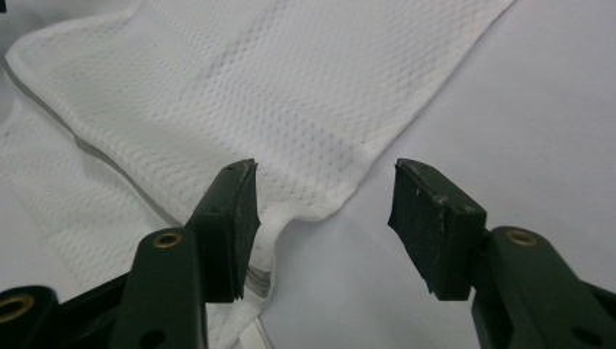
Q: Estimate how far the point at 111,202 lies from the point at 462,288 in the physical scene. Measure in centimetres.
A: That's roughly 21.1 centimetres.
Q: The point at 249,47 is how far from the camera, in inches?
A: About 9.2 inches from the camera.
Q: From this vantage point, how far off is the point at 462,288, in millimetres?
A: Approximately 79 millimetres.
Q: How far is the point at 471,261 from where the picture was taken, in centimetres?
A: The depth is 7.6 centimetres.
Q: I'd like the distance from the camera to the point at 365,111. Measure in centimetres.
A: The depth is 18.5 centimetres.
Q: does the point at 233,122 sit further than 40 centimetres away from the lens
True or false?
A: false
